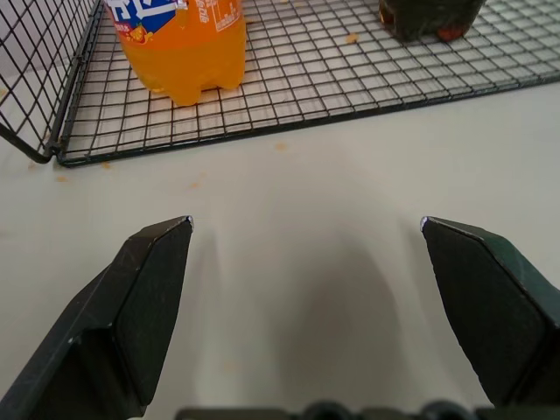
Q: depth of the surface at (x=325, y=177)
A: 5.8 inches.
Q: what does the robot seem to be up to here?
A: probably moving items into or out of a wire basket
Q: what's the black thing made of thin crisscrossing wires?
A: a wire mesh basket or rack
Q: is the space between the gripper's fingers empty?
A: yes, nothing is held
Q: Depth reading at the surface at (x=309, y=375)?
A: 3.8 inches.
Q: Estimate the distance from the camera to the orange bottle near (x=183, y=43).
A: 6.2 inches.
Q: What's the depth of the surface at (x=284, y=148) in this frame?
A: 6.3 inches.
